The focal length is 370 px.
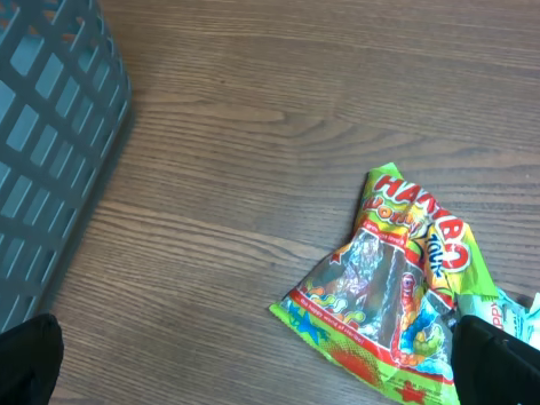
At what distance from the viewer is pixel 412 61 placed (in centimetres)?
37.5

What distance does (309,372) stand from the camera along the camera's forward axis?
29.1cm

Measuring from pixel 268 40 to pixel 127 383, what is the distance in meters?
0.352

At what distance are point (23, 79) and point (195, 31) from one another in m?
0.240

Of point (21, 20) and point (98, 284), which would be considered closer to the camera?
point (21, 20)

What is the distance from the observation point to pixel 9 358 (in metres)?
0.068

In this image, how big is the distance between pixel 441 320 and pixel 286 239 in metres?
0.132

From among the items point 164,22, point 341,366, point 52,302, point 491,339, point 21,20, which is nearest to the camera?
point 491,339

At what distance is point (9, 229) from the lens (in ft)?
0.726

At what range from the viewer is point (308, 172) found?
34.3cm

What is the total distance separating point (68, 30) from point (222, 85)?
0.172 m

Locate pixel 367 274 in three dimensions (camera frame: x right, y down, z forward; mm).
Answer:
(72, 53, 277)

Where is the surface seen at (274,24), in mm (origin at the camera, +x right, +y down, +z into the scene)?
(4, -191, 399)

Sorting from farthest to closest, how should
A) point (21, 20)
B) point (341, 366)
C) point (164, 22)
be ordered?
point (164, 22), point (341, 366), point (21, 20)

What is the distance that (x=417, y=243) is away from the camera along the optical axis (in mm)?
278

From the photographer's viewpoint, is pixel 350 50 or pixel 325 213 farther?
pixel 350 50

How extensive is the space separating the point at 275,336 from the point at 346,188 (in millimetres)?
142

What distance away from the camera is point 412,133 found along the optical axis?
0.351 m

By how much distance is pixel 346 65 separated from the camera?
378 millimetres

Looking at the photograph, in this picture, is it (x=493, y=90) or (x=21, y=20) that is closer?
(x=21, y=20)

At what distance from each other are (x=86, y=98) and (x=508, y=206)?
350mm

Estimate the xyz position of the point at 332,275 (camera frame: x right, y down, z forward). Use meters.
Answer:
(0.047, 0.055, 0.284)

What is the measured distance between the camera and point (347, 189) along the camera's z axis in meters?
0.336
